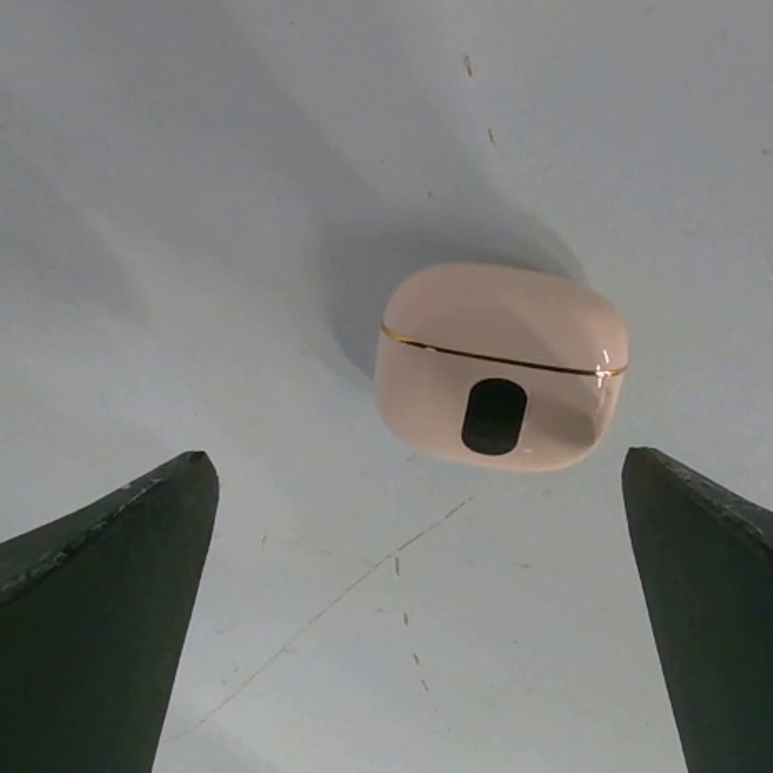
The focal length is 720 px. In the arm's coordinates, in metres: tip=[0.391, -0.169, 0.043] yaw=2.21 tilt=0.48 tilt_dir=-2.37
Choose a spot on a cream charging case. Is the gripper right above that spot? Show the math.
Cream charging case: at (500, 355)
Going straight down, the gripper lands at: (421, 441)
Offset right in the image ≈ 0.017 m
Offset up in the image ≈ 0.021 m
Image right, in the arm's axes = (cos(yaw), sin(yaw)) = (cos(2.21), sin(2.21)) = (-0.597, 0.803)
Image up, in the arm's axes = (-sin(yaw), cos(yaw)) = (-0.803, -0.597)
Move = offset right × image right + offset up × image up = 0.017 × (-0.597, 0.803) + 0.021 × (-0.803, -0.597) = (-0.027, 0.001) m
Target = tip + move = (0.391, -0.169) + (-0.027, 0.001) = (0.364, -0.168) m
Length of the move = √((-0.027)² + 0.001²) = 0.027 m
Lined up (within 0.02 m)? 0.027 ≥ 0.02, so no
